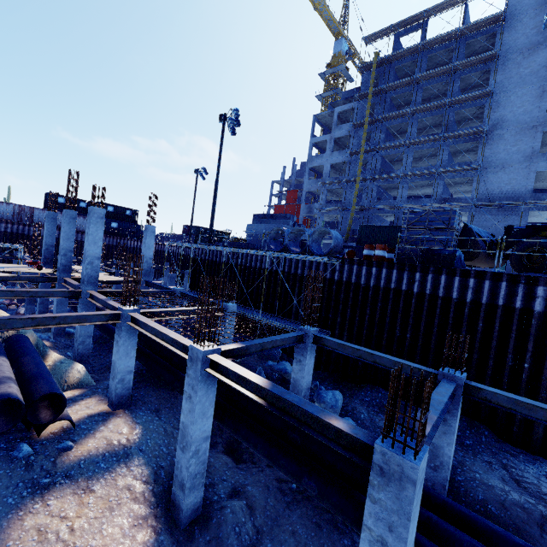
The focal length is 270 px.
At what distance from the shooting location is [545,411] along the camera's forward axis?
21.7 ft

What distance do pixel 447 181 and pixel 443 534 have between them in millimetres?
38214

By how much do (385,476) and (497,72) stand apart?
4276 cm

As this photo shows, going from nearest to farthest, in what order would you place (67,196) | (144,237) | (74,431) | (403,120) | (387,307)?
1. (74,431)
2. (387,307)
3. (67,196)
4. (144,237)
5. (403,120)

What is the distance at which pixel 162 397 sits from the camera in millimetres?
11938

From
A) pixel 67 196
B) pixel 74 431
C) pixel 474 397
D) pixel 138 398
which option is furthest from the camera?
pixel 67 196

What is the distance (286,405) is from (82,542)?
5.68m

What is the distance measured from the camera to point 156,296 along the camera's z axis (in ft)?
50.1

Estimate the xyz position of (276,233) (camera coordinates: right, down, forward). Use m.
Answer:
(0.21, -2.82, 19.42)

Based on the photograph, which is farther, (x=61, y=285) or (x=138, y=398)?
(x=61, y=285)

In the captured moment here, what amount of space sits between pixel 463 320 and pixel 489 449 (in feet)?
15.1

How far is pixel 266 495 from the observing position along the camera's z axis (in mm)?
8320

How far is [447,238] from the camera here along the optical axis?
12469 mm

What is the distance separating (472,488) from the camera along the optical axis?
8.29 metres

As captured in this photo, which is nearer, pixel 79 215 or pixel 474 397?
pixel 474 397

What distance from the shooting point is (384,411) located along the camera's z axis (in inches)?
472

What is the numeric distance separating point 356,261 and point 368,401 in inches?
265

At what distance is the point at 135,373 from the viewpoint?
13.5m

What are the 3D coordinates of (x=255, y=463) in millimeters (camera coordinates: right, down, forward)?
(-640, 6942, 9984)

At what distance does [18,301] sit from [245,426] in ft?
98.4

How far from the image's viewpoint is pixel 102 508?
6.85 m

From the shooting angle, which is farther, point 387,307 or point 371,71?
point 371,71

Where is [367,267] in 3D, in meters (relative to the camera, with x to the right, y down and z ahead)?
(4.83, -0.33, 13.98)
